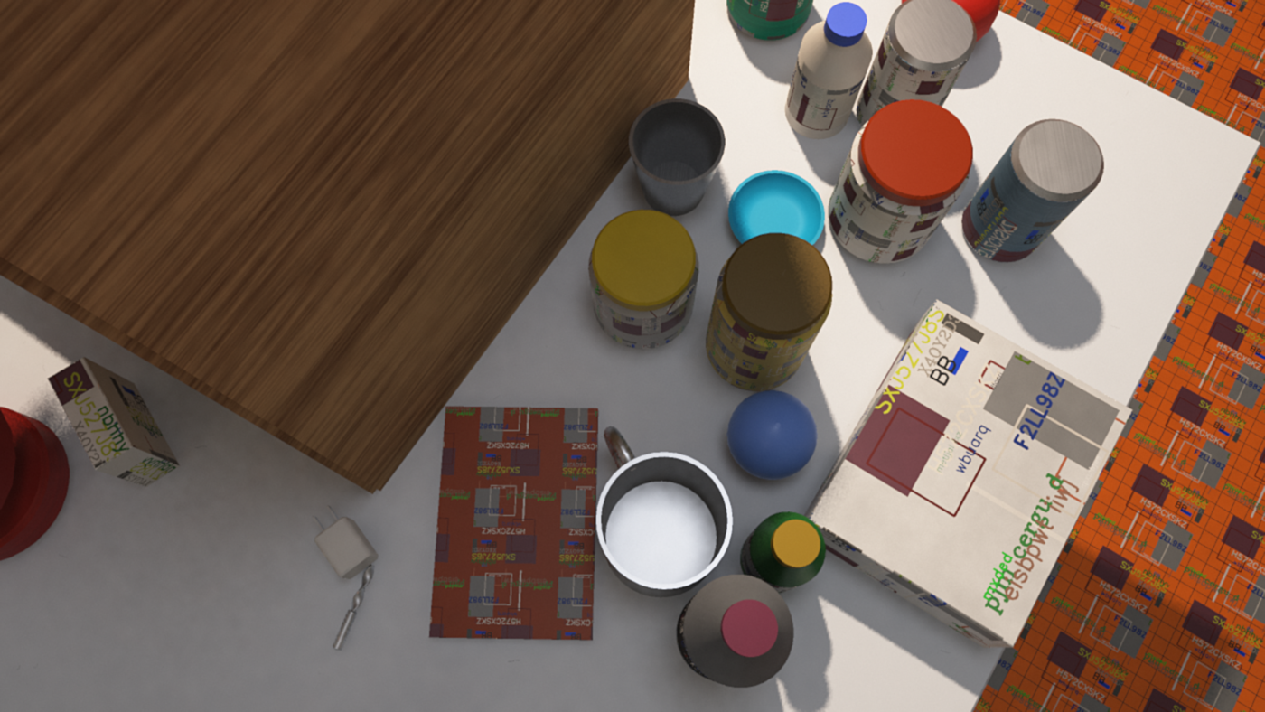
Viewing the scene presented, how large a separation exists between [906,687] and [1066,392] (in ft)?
0.80

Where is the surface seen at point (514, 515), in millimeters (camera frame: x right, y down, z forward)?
(-89, 121, 741)

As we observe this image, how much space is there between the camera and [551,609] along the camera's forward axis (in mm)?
721

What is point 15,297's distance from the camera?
80.4cm

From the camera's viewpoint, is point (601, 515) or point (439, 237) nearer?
point (439, 237)

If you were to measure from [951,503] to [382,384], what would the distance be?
400 mm

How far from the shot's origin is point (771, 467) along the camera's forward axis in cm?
70.8

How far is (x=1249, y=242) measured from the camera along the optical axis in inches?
67.23

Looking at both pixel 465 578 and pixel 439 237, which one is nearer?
pixel 439 237

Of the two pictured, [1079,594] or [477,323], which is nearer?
[477,323]

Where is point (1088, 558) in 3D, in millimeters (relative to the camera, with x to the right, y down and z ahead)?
(723, 322, 1554)

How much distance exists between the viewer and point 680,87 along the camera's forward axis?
2.790 feet

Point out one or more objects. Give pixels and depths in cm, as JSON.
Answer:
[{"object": "cup", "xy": [676, 154], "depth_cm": 82.2}]

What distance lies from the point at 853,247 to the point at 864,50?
0.499 ft

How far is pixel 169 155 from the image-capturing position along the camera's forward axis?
34.7 cm

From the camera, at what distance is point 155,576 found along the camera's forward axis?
0.74m

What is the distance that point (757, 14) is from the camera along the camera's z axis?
2.730 feet
